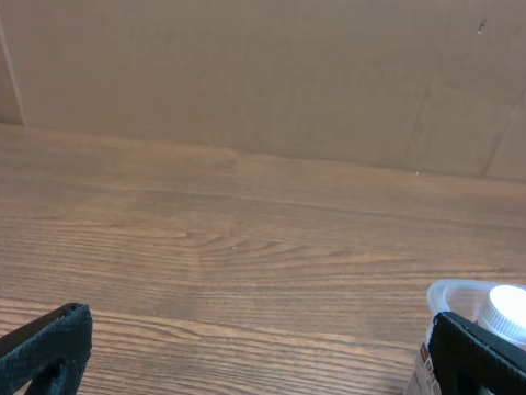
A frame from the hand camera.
[request] What forward advance puts the fingertips level with the bottle cap @ x=515, y=313? Roughly is fine.
[reply] approx. 7 cm
[request] The gripper must shift which way to line up with the bottle cap @ x=515, y=313, left or right?
[reply] right
